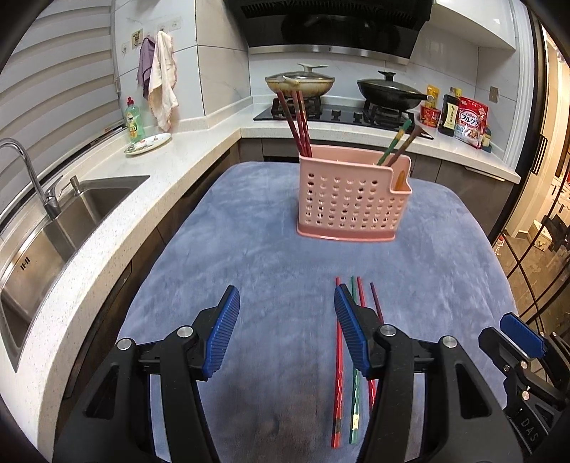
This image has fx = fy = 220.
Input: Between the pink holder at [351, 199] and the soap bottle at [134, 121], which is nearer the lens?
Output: the pink holder
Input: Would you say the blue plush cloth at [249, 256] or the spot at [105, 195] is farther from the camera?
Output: the spot at [105, 195]
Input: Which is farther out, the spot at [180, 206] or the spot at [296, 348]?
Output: the spot at [180, 206]
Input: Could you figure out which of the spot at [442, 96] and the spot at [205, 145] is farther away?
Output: the spot at [442, 96]
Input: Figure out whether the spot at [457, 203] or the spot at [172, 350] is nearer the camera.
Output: the spot at [172, 350]
